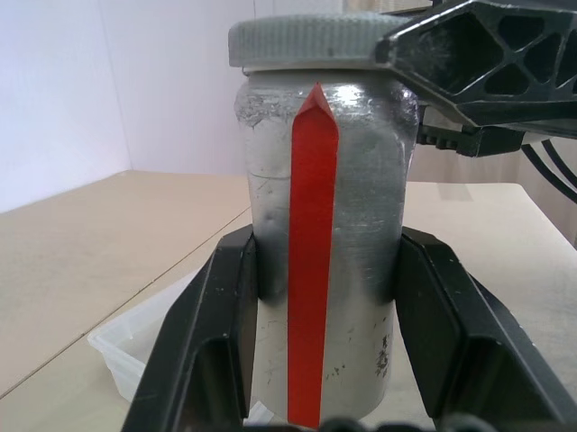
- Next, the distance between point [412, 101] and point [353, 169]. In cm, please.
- 1.9 cm
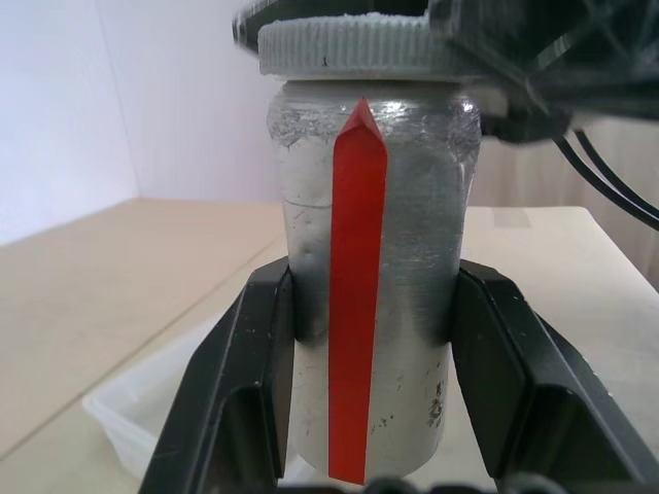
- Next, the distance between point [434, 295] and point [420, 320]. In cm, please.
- 0.6 cm
